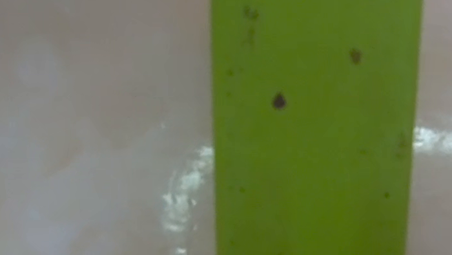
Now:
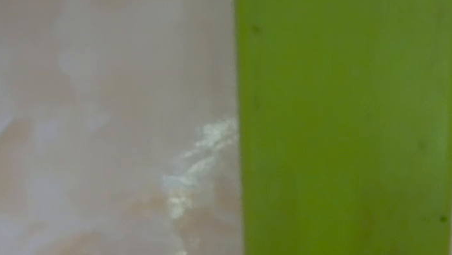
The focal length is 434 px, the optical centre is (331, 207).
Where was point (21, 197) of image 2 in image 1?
out of view
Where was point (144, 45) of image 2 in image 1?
out of view
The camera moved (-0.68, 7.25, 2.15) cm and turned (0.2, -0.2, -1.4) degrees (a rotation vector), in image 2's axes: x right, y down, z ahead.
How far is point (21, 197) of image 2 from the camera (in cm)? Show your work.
In image 1: out of view, so can't triangulate
Depth by eye ≈ 8.8 cm
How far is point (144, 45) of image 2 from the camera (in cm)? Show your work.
In image 1: out of view, so can't triangulate
Depth by eye ≈ 8.2 cm
